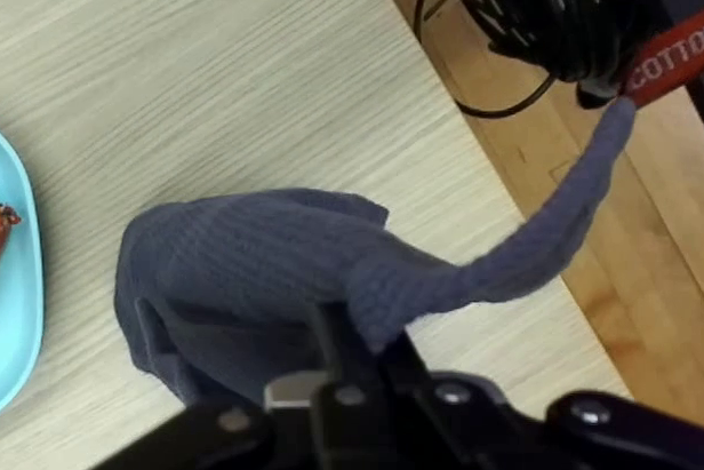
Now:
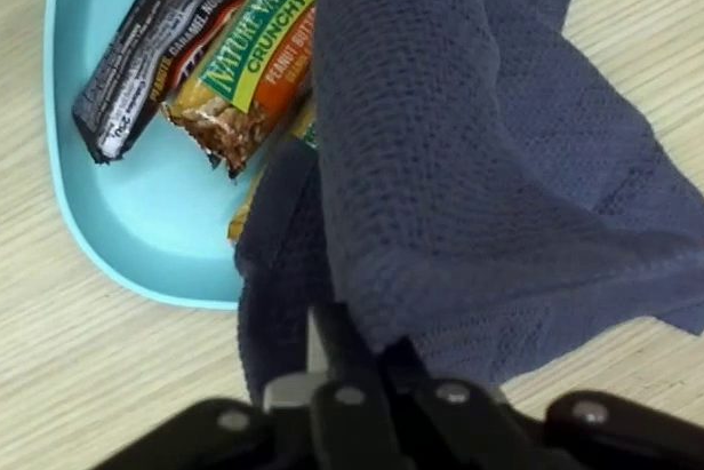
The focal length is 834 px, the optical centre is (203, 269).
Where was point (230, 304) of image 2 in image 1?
out of view
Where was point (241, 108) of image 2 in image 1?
out of view
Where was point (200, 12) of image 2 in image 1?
out of view
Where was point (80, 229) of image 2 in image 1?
out of view
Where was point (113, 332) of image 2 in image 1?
out of view
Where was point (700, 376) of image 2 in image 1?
out of view
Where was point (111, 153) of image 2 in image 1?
out of view
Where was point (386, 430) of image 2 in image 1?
on the gripper
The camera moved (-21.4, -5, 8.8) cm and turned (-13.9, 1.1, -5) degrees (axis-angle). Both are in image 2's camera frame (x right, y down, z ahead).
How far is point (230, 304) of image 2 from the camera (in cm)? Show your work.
Same point in image 1: out of view, so can't triangulate
Depth by eye ≈ 36.8 cm
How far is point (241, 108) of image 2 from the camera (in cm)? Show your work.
Same point in image 1: out of view, so can't triangulate
Depth by eye ≈ 34.1 cm
